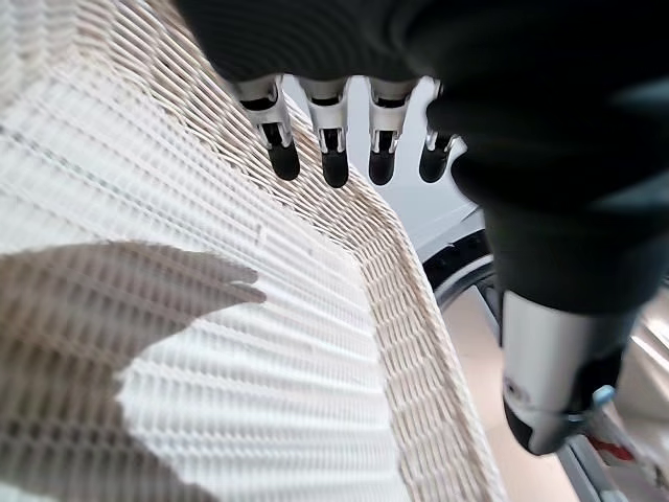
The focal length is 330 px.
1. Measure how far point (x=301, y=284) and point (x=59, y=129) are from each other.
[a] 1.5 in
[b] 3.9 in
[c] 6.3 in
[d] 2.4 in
c
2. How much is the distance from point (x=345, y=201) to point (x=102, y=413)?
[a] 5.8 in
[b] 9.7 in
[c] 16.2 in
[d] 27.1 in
b
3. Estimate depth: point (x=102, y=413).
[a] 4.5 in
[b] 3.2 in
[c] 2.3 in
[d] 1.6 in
a
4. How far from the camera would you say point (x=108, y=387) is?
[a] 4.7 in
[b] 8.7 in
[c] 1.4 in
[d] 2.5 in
a
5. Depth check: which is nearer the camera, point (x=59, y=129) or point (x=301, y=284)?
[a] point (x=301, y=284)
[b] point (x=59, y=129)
b
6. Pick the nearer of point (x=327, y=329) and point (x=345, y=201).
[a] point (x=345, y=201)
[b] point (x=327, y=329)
b
